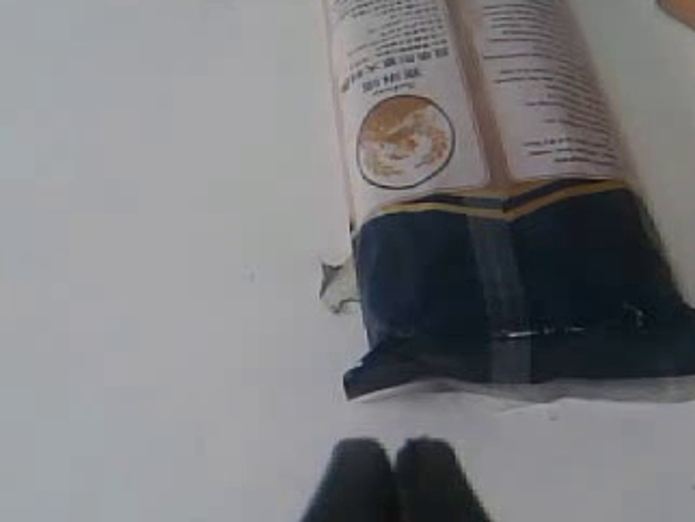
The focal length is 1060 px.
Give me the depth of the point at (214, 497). 10.5 inches
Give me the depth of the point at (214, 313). 12.1 inches
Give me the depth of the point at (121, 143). 14.5 inches
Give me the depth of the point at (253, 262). 12.7 inches
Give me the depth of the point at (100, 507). 10.5 inches
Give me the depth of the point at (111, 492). 10.6 inches
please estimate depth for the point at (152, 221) 13.3 inches
